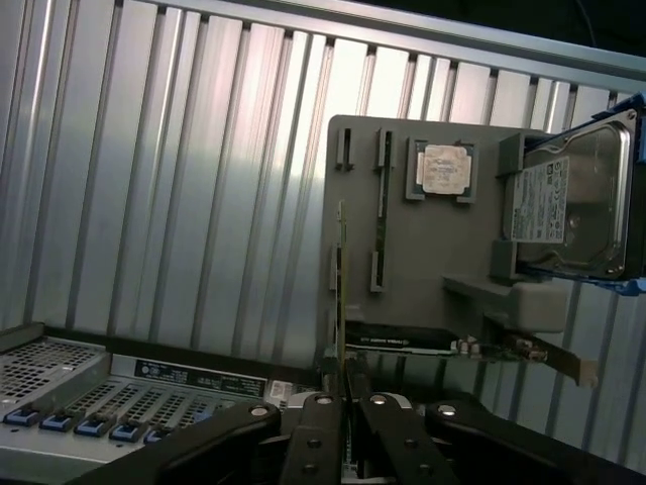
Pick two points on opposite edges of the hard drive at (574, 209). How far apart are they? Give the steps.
Actual size: about 10.5 cm
Endpoints: (573, 278), (577, 128)
Size in pixels = sqrt((577 - 573)^2 + (278 - 128)^2) = 150 px
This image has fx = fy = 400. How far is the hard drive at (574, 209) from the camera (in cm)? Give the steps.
Distance = focal length * actual size / size in pixels = 400 * 10.5 / 150 = 28.0 cm
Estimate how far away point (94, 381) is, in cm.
32.6
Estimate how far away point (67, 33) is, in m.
0.369
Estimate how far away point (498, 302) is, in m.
0.265
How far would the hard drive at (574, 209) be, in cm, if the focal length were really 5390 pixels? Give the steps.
Distance = focal length * actual size / size in pixels = 5390 * 10.5 / 150 = 377.3 cm
